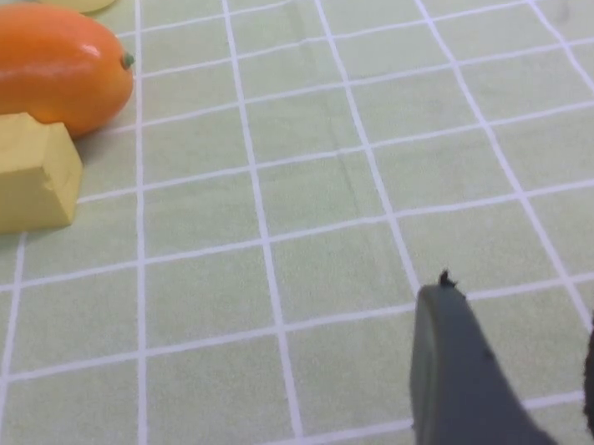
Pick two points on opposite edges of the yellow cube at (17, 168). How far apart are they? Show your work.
Physical size ≈ 4.9 cm
Edge pixels: (11, 115), (25, 231)
Size in the image = √((25 - 11)² + (231 - 115)²) = 117 px
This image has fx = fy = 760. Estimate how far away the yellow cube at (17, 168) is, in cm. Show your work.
Depth = focal length × physical size / size in the image = 760 × 4.9 / 117 = 31.8 cm
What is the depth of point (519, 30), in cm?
35.8
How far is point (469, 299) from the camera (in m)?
0.26
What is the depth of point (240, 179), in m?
0.32
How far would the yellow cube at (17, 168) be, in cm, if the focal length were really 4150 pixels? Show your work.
Depth = focal length × physical size / size in the image = 4150 × 4.9 / 117 = 173.8 cm
